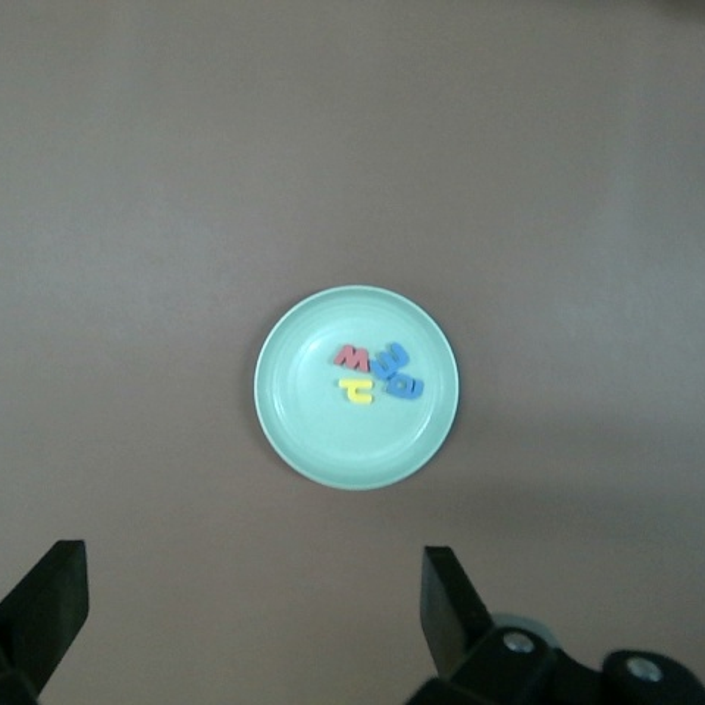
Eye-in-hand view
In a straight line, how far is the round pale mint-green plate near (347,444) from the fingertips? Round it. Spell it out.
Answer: Seventeen inches
